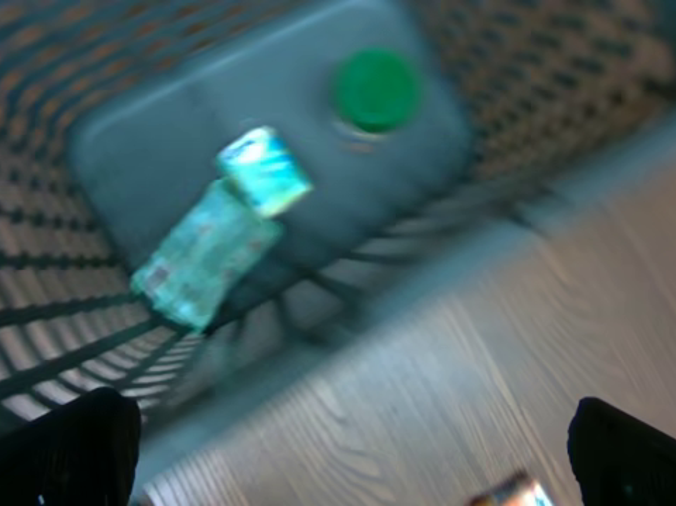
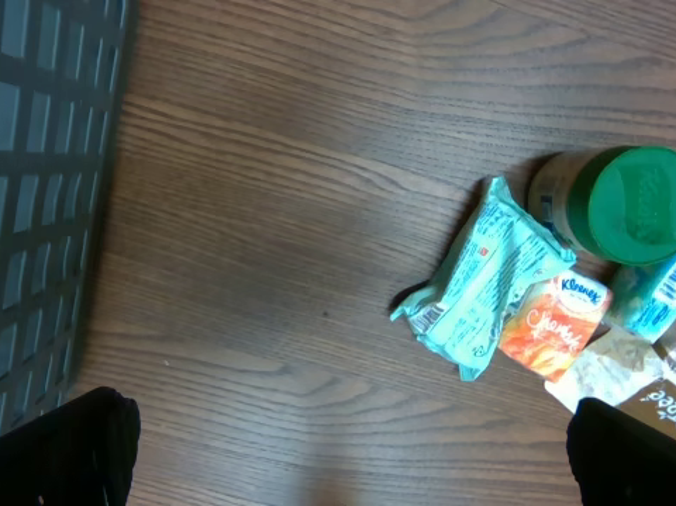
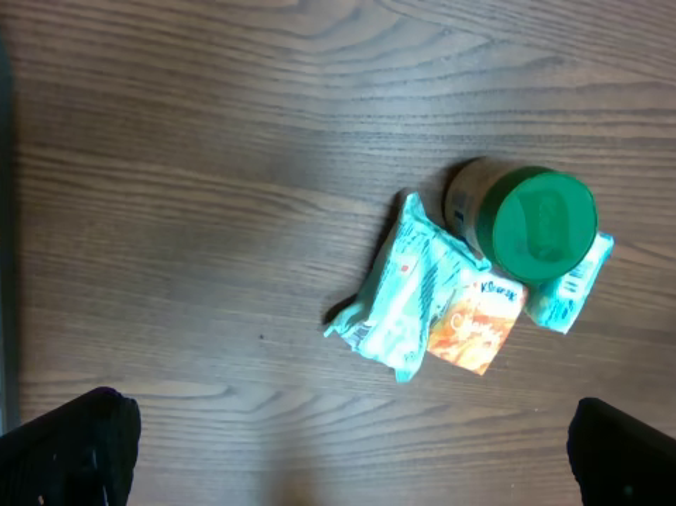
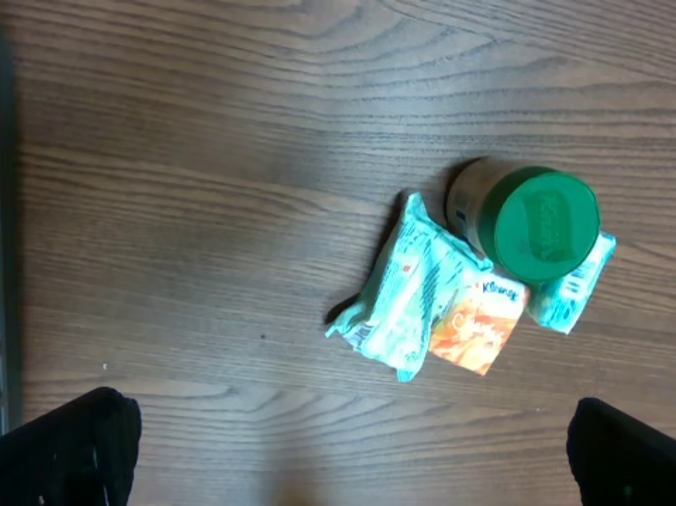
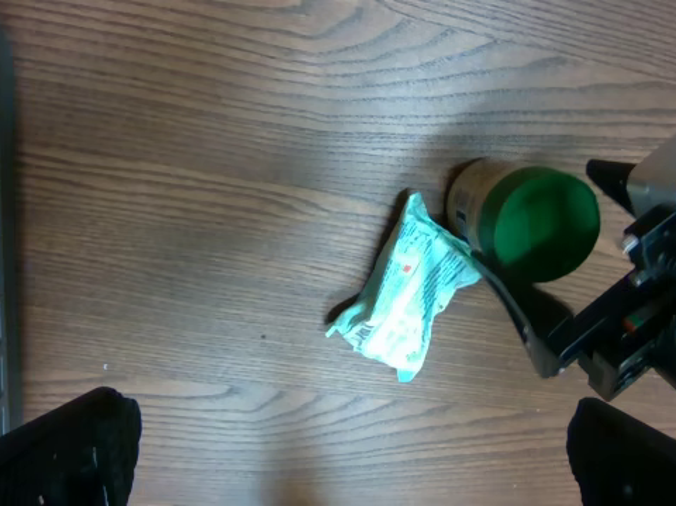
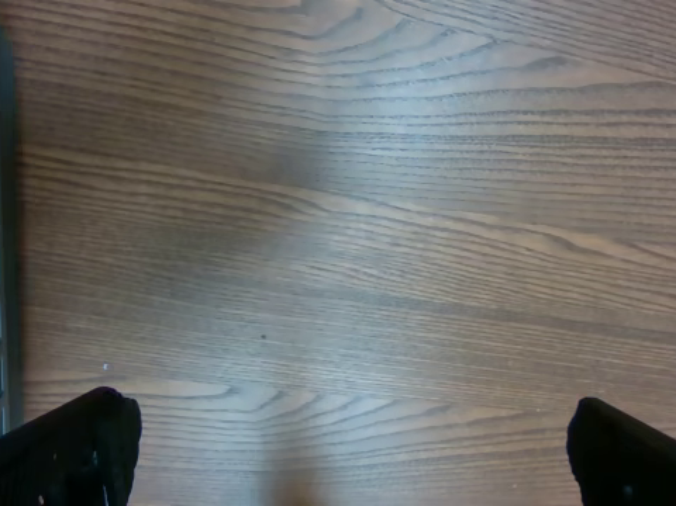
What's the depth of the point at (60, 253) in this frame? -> 12 in
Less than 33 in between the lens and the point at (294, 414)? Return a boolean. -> true
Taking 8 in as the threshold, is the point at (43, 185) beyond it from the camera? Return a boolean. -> true
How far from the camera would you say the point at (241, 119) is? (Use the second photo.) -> 12 in
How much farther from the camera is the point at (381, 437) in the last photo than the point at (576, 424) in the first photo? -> 12 in
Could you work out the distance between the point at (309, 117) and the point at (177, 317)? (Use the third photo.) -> 7 in
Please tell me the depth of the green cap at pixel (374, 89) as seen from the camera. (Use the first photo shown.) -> 15 in
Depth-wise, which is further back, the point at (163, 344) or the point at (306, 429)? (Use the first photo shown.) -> the point at (306, 429)
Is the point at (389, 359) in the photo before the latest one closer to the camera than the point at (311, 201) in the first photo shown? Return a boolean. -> true
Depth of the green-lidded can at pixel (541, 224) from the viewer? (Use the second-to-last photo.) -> 10 in
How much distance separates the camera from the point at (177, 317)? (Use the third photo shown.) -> 13 in
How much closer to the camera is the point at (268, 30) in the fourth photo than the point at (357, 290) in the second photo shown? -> 2 in
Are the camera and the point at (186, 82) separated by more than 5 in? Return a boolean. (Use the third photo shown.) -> true
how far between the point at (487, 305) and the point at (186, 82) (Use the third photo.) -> 10 in
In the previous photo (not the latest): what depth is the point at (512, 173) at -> 10 in
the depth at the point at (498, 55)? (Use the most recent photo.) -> 12 in
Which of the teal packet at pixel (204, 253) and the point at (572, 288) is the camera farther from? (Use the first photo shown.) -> the point at (572, 288)
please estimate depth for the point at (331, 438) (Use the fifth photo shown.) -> 15 in
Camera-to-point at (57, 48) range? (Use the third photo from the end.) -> 11 in
